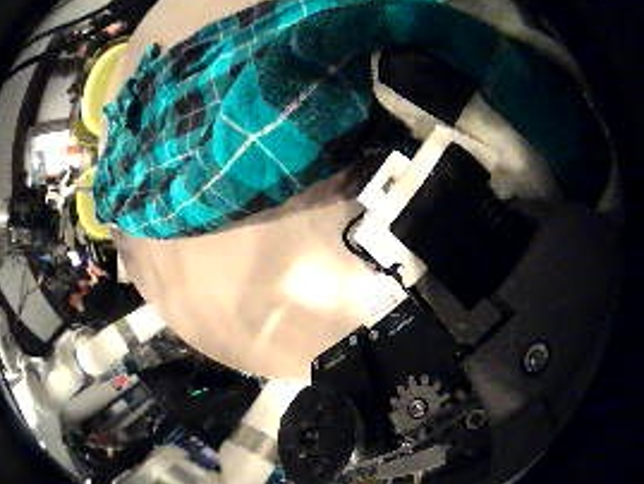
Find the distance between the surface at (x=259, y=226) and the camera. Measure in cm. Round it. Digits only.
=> 15
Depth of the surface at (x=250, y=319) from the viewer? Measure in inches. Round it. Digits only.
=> 8
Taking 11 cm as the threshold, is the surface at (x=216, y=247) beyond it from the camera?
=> Yes
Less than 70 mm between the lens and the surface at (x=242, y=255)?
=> No
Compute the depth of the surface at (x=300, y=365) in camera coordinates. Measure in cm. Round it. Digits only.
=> 19
